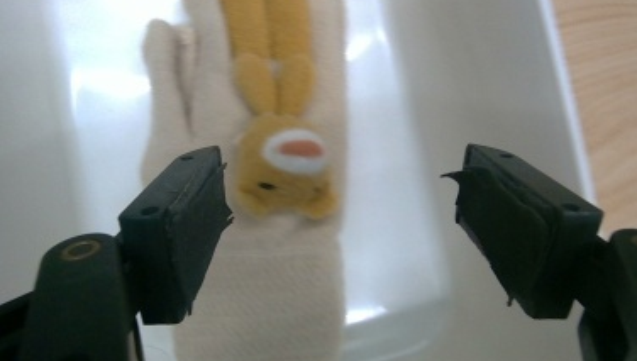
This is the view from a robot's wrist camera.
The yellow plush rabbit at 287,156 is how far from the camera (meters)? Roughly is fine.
roughly 0.14m
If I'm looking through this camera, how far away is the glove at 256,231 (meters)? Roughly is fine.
roughly 0.16m
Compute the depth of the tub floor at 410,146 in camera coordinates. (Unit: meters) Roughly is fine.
roughly 0.21m
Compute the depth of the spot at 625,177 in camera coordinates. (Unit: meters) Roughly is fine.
roughly 0.24m
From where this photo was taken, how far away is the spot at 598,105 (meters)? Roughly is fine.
roughly 0.24m
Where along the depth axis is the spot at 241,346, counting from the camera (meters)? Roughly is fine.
roughly 0.16m
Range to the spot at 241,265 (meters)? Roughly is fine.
roughly 0.16m
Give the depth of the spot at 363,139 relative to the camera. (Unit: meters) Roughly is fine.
roughly 0.21m
